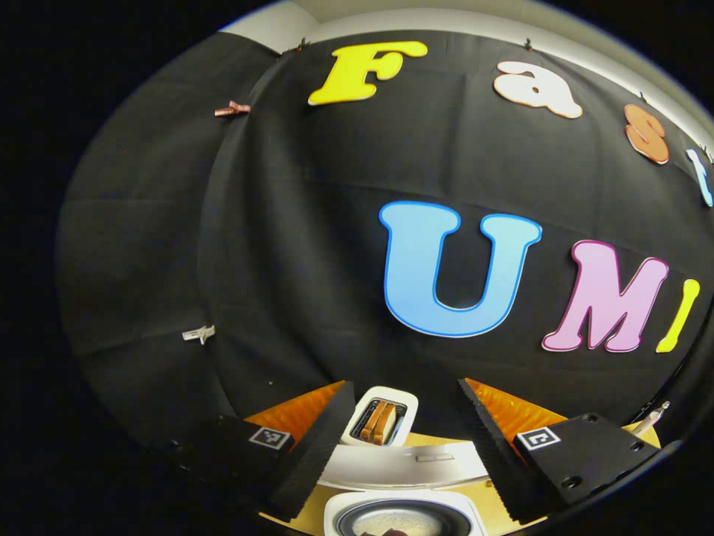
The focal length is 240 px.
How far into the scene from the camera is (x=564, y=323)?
35.2 centimetres

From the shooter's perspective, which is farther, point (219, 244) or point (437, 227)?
point (219, 244)

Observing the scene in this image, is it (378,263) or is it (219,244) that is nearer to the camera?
(378,263)

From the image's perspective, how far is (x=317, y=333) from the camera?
1.786ft

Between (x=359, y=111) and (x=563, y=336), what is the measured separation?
0.741 meters

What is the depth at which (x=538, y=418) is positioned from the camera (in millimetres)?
64

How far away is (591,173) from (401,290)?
0.522m

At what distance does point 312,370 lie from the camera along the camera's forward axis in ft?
1.920

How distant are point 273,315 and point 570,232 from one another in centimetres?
71.2

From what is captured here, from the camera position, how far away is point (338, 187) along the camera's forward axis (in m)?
0.480

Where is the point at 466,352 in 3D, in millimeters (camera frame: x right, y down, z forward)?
(231, 211, 446)

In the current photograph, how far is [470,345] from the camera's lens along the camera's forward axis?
44.2 cm

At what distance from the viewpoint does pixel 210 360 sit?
1.891ft

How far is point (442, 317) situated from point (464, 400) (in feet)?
1.187

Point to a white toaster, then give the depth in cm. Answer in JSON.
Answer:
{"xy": [380, 416], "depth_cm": 36.0}

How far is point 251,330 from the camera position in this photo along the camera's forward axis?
0.593 meters

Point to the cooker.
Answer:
(401, 514)

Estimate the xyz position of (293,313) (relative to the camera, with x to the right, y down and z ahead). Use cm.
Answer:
(-15.6, 12.0, 55.2)

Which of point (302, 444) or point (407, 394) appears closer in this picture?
point (302, 444)
